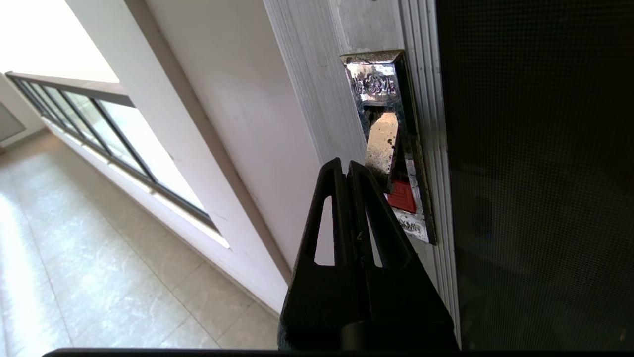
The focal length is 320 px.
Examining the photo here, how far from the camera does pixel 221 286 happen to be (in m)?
1.973

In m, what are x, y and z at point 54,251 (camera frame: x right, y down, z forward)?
(-2.282, 0.635, 2.794)

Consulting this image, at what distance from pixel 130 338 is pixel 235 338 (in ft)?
2.296

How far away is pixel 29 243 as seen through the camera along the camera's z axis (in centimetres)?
302.6

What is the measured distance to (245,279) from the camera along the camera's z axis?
165.5 cm

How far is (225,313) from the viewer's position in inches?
71.20

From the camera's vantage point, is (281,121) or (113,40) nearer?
(281,121)

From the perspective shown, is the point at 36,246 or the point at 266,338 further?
the point at 36,246

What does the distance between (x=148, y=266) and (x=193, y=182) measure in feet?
5.048

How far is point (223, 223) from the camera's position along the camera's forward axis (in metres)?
1.200

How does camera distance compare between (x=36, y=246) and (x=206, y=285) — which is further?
(x=36, y=246)

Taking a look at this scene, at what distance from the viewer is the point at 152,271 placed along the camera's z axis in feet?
7.384

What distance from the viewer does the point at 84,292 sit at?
7.455ft

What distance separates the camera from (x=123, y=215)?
2.926m

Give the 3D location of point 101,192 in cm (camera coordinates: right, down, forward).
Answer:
(-229.9, 14.7, 343.0)

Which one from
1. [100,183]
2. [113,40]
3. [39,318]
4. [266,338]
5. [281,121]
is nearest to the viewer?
[281,121]

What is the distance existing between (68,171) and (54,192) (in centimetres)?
45.3

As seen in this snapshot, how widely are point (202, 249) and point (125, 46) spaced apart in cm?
149.3

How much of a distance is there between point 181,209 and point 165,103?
44.75 inches

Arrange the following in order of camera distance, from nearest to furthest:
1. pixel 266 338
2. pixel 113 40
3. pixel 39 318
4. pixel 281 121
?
pixel 281 121, pixel 113 40, pixel 266 338, pixel 39 318

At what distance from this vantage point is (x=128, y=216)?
2.904m

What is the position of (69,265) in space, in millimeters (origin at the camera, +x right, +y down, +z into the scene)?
(-1992, 702, 2579)

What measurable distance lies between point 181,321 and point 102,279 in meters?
0.921
